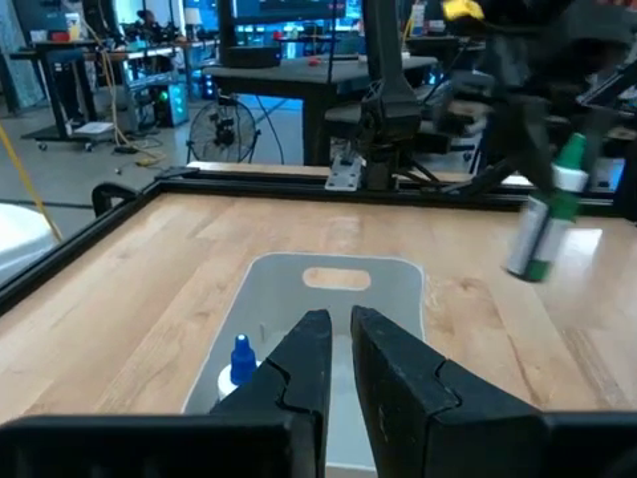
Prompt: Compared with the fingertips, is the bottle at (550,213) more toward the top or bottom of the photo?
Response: Top.

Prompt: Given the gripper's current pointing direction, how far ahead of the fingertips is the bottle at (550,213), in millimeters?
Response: About 219 mm.

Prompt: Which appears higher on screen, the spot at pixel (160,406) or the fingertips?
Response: The fingertips.

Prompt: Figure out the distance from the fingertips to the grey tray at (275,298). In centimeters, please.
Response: About 27 cm.

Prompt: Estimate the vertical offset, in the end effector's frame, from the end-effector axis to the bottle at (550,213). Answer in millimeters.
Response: Down 33 mm.

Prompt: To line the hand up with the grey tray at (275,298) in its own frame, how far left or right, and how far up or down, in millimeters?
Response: Left 31 mm, down 117 mm.

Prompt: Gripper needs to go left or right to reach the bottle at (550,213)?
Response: Right.

